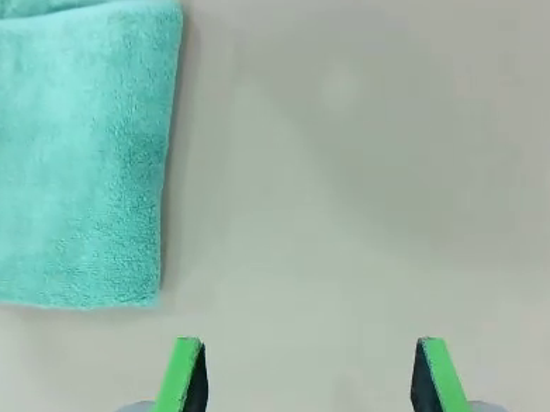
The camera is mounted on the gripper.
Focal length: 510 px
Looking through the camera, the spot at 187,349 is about 13 centimetres away.
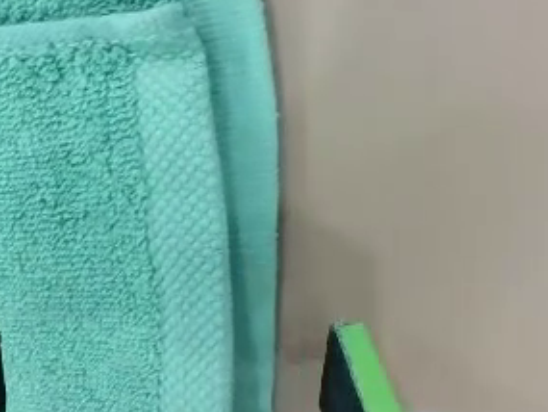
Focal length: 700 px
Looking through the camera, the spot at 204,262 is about 16 centimetres away.
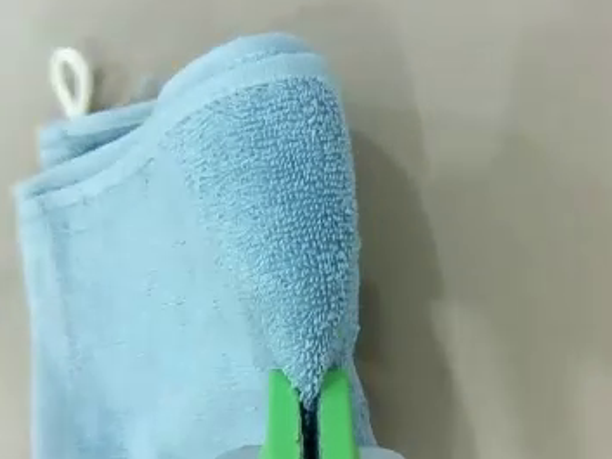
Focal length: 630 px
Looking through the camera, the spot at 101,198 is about 23 centimetres away.
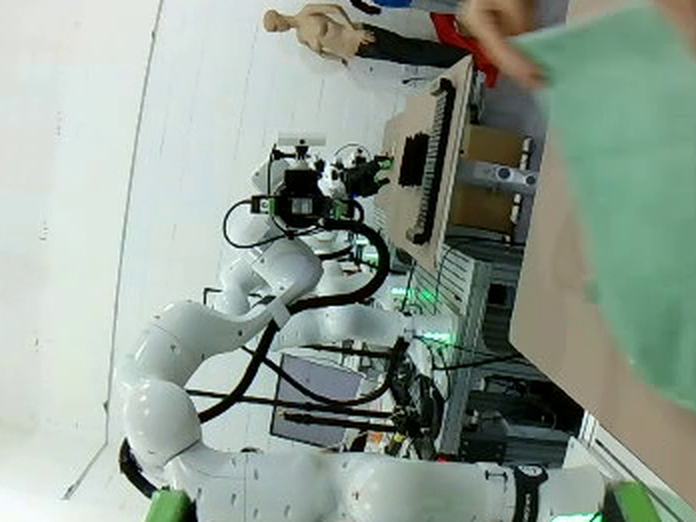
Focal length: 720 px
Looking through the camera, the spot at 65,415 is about 539 centimetres away.
